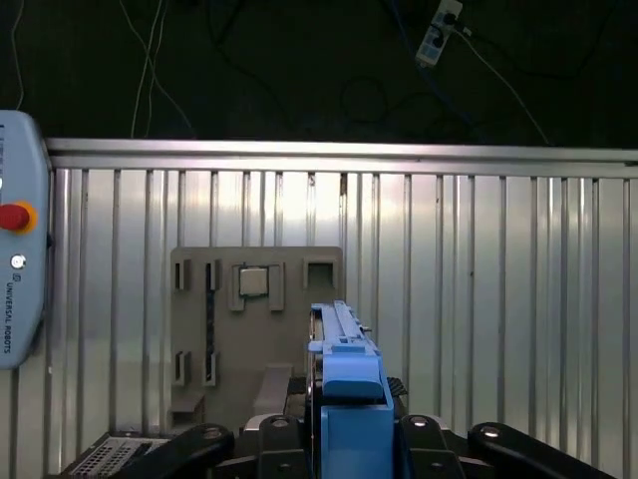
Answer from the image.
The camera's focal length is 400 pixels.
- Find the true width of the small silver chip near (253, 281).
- I'd put it at 3.3 cm.
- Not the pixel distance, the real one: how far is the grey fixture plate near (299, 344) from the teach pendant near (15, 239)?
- roughly 34.9 cm
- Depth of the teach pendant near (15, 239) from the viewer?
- I'd say 44.8 cm.
